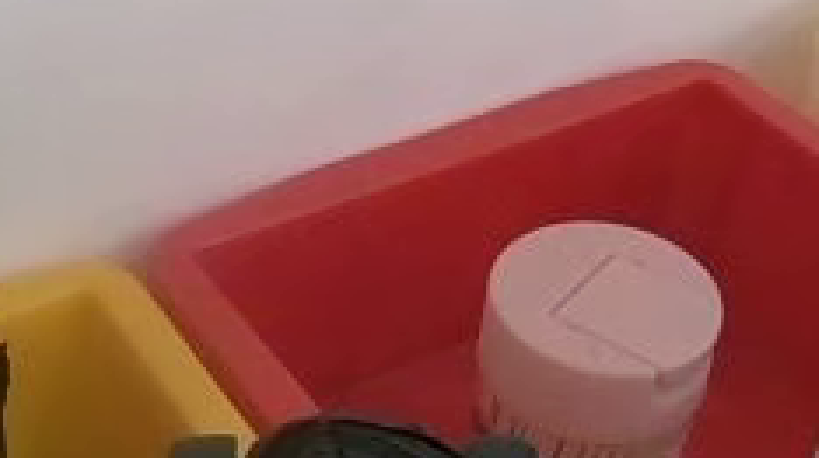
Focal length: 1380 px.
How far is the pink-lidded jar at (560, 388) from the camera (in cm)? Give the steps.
Physical span ≈ 4.6 cm
Endpoints: (482, 369), (689, 420)
Span in pixels = √((689 − 482)² + (420 − 369)²) = 213 px
Distance = focal length × physical span / span in pixels = 1380 × 4.6 / 213 = 29.8 cm
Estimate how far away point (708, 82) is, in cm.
39.5
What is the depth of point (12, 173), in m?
0.29
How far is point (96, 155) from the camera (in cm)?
30.2
